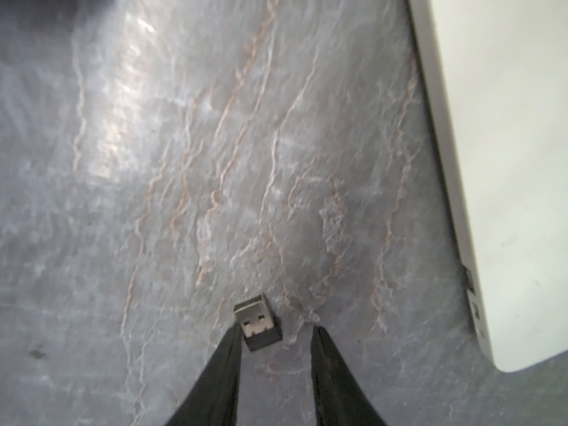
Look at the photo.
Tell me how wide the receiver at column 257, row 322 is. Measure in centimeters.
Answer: 1.4 cm
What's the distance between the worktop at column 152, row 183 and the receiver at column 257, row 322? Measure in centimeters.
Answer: 6.2 cm
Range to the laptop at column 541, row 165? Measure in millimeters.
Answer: 72 mm
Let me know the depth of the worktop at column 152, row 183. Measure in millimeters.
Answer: 76 mm
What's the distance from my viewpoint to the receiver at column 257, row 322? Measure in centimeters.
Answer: 9.4 cm
